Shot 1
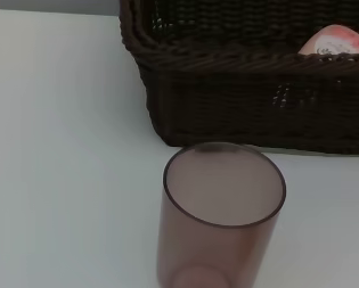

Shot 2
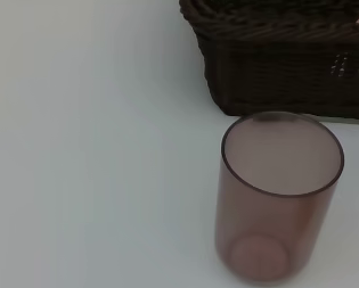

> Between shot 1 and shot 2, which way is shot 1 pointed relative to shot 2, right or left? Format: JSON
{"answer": "right"}
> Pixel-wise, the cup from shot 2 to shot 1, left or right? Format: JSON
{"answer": "left"}
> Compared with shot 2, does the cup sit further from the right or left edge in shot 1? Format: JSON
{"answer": "right"}
